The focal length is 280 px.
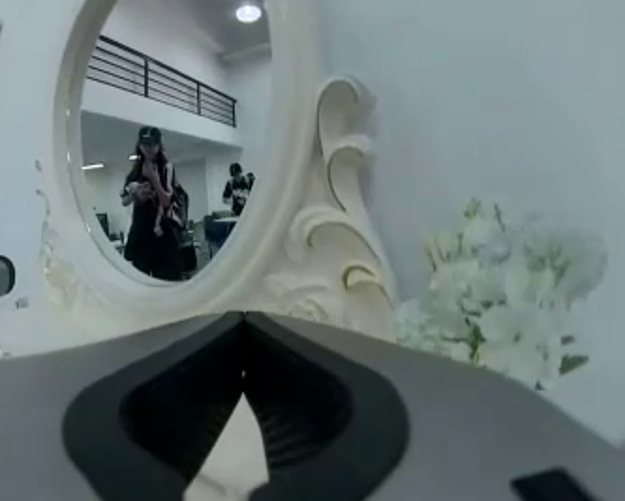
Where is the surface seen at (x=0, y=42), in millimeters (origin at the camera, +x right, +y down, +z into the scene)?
(-1094, -678, 438)

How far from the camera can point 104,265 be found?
0.390m

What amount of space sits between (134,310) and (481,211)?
439 millimetres

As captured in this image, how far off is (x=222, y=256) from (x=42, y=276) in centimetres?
46.1

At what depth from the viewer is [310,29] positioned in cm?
22.5

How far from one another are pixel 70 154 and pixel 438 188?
58.6 cm

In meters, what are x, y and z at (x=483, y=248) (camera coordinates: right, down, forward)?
(0.119, 0.003, 0.197)

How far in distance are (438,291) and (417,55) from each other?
224 millimetres

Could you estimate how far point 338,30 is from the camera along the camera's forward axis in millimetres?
251

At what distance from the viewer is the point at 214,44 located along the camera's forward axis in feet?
0.961

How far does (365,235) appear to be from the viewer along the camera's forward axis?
0.266 m

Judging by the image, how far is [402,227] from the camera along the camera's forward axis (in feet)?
0.934

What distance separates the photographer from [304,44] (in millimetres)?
228

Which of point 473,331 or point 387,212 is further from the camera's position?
point 387,212

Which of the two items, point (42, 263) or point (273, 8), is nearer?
point (273, 8)

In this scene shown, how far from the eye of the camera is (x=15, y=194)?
1.588ft

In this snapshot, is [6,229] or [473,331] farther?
[6,229]

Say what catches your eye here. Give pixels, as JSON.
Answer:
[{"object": "mirror", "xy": [173, 137]}]
